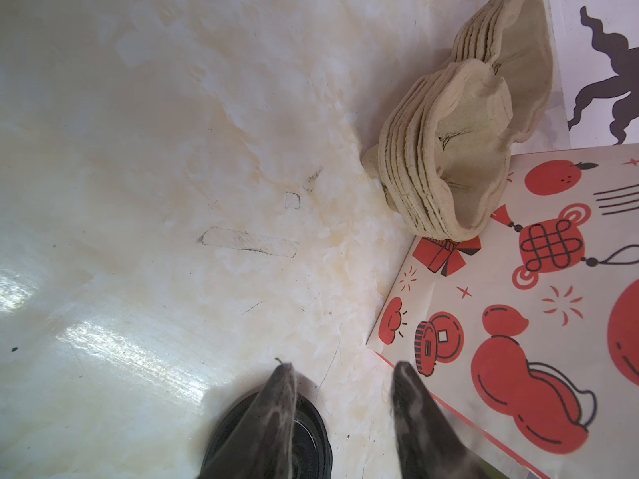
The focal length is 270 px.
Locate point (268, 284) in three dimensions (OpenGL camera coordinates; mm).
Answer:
(-37, -31, -205)

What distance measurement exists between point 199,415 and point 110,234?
0.127m

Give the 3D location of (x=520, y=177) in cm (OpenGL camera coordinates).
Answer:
(16.8, 4.8, -20.8)

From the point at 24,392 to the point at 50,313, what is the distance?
1.51 inches

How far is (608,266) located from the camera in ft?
0.458

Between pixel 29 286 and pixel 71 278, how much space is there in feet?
0.049

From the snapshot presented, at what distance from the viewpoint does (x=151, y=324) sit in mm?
173

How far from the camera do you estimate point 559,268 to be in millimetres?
157

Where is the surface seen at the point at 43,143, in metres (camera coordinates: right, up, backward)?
(-0.131, 0.043, -0.138)

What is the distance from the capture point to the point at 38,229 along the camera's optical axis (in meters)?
0.143

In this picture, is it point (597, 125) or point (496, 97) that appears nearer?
point (496, 97)

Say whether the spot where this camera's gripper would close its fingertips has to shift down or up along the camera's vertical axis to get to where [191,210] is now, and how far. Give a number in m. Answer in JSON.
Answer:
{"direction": "up", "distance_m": 0.064}

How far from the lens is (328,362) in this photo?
0.809 feet

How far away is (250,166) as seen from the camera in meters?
0.185

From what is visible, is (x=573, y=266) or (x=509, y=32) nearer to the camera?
(x=573, y=266)

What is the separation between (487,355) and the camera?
17.3 cm

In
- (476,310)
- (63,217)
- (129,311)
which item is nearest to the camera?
(63,217)

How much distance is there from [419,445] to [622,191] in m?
0.196

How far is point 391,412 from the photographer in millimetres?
304

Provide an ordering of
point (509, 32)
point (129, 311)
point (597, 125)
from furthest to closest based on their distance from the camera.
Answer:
point (597, 125)
point (509, 32)
point (129, 311)

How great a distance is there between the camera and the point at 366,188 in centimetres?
23.7

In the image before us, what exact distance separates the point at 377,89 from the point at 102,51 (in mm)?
184

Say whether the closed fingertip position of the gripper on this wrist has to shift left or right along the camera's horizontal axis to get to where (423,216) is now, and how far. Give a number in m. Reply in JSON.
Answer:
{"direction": "right", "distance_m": 0.068}

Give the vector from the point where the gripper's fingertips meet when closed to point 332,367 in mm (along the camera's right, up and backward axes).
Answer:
(6, -62, -154)

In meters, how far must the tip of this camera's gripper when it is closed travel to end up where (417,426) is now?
0.033

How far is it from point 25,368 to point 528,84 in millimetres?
417

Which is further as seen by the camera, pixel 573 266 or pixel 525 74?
pixel 525 74
